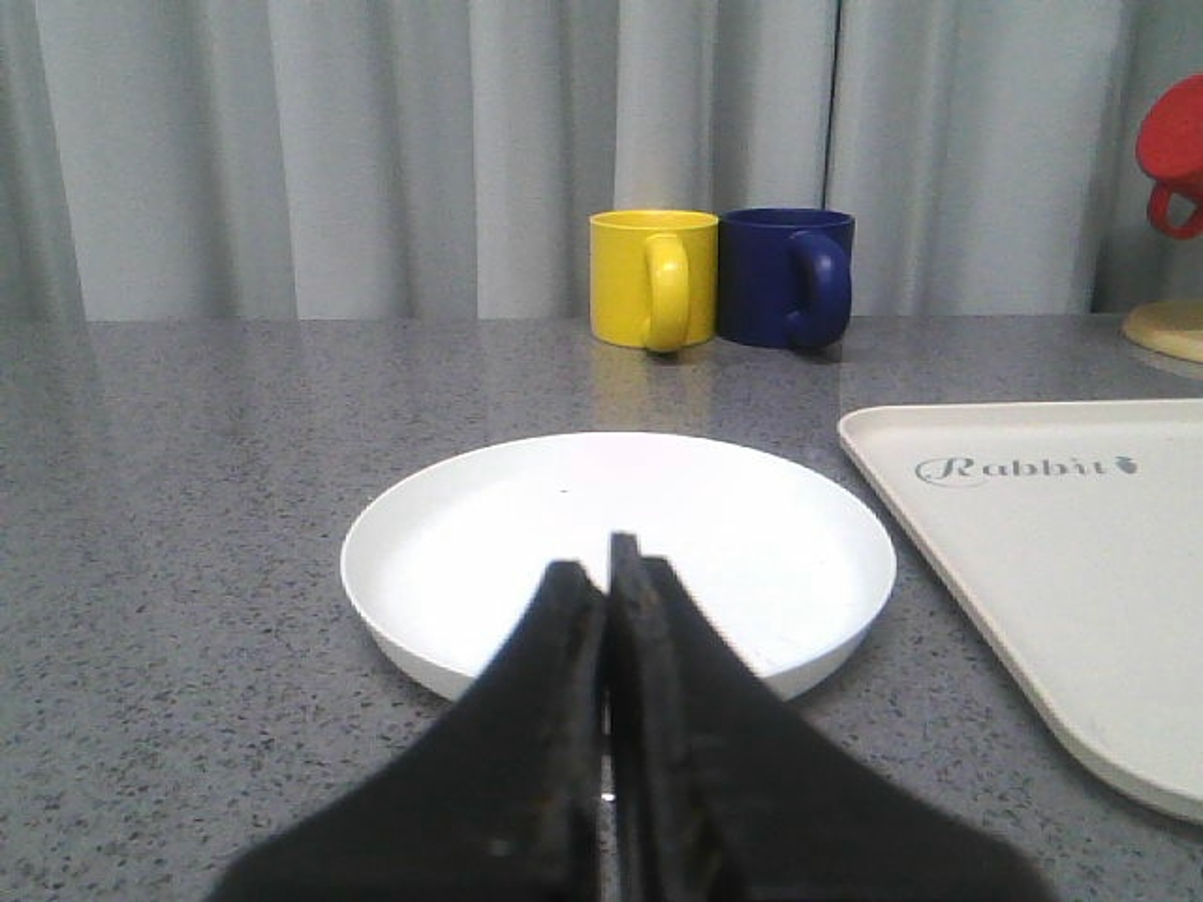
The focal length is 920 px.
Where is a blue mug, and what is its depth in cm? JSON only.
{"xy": [782, 254], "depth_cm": 58.3}
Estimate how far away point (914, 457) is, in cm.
42.4
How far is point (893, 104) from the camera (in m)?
0.64
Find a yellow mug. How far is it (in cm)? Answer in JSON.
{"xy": [653, 258], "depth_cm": 56.9}
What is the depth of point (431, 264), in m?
0.71
